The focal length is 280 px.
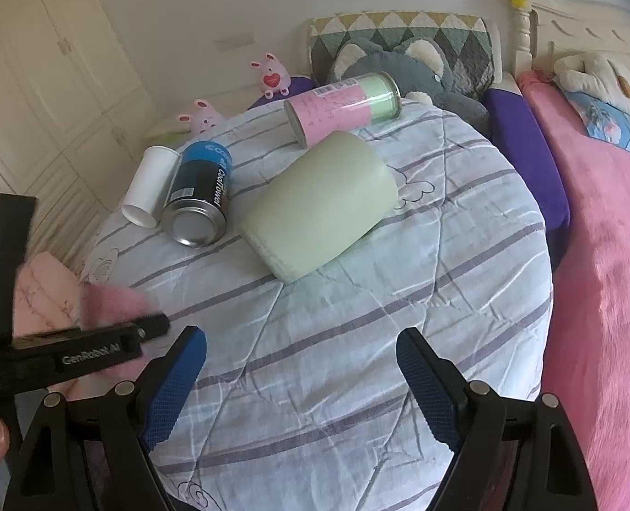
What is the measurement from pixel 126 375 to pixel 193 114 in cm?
66.4

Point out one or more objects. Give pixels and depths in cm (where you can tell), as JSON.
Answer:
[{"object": "grey plush toy", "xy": [414, 66], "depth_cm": 66.1}, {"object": "pink blanket", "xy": [615, 263]}, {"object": "white paper cup", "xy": [147, 185], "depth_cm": 28.0}, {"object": "pale green cup", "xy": [320, 204], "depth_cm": 18.0}]

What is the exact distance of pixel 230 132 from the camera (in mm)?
409

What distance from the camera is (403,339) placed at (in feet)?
0.354

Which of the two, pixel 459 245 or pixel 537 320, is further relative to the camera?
pixel 459 245

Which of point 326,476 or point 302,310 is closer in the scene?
point 326,476

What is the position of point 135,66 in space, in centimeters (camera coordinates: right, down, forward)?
(-123.6, -134.5, 134.9)

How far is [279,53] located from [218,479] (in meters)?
1.480

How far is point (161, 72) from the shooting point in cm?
137.2

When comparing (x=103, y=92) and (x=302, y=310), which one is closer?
(x=302, y=310)

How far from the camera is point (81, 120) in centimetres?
117.3

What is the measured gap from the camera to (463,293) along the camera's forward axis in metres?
0.174

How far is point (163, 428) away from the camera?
0.220ft

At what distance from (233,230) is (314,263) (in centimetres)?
11.3

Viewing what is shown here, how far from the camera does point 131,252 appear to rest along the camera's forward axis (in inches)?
11.29

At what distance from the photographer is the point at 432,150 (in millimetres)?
272

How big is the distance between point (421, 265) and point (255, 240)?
0.118 metres

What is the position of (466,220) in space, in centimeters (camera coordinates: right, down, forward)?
(12.5, -2.9, 20.9)
